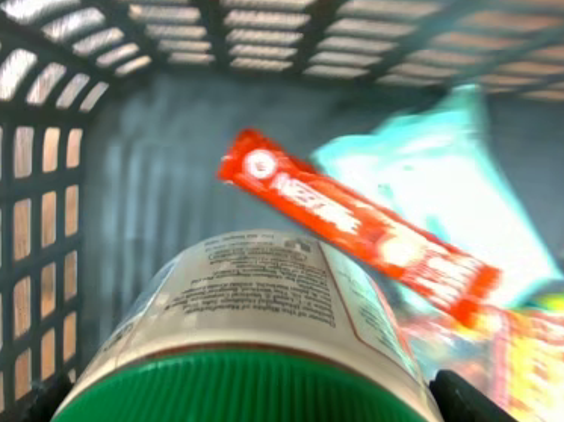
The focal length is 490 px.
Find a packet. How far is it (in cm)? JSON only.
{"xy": [363, 227], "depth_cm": 24.9}
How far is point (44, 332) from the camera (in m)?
0.236
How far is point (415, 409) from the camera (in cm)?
6.8
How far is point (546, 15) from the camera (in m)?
0.136
